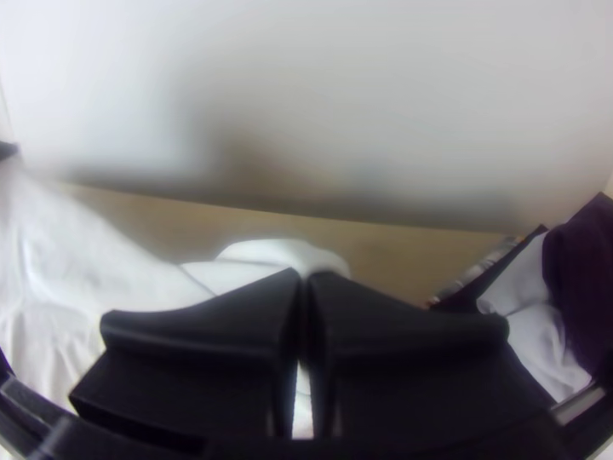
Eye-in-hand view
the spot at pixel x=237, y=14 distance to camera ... 32.3 cm
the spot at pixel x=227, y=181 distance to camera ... 53.0 cm
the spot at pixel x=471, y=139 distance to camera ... 40.2 cm
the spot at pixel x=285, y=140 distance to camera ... 45.4 cm
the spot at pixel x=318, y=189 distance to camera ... 50.9 cm
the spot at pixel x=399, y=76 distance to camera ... 35.6 cm
